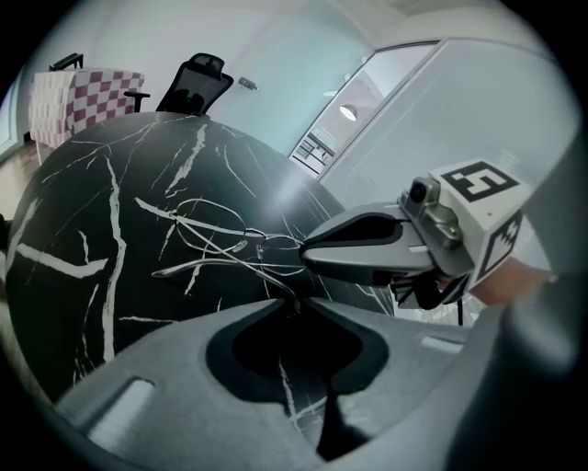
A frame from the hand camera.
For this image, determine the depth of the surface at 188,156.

~7.2 inches

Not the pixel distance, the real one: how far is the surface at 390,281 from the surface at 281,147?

~72.5 inches

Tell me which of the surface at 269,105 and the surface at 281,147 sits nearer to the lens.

The surface at 269,105

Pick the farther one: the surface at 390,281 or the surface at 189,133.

The surface at 189,133

